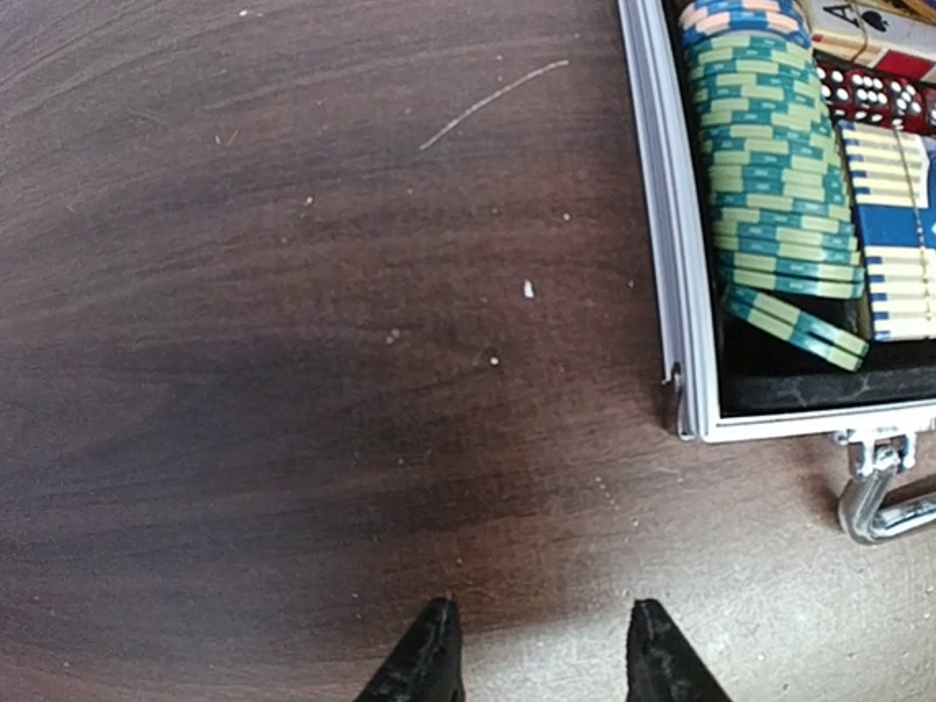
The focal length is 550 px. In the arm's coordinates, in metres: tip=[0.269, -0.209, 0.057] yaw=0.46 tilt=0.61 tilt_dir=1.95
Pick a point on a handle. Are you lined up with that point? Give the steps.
Handle: at (877, 462)
Where the gripper would land if lowered straight down: (532, 567)
Gap right in the image: about 0.088 m
Gap up in the image: about 0.028 m
Image right, in the arm's axes = (cos(yaw), sin(yaw)) = (cos(0.46), sin(0.46)) = (0.896, 0.444)
Image up, in the arm's axes = (-sin(yaw), cos(yaw)) = (-0.444, 0.896)
Move = gap right * image right + gap up * image up = 0.088 * (0.896, 0.444) + 0.028 * (-0.444, 0.896) = (0.066, 0.064) m
Goal = tip + move = (0.269, -0.209) + (0.066, 0.064) = (0.335, -0.145) m
Length of the move = sqrt(0.066^2 + 0.064^2) = 0.092 m
Lined up (within 0.02 m)? 0.092 >= 0.02, so no
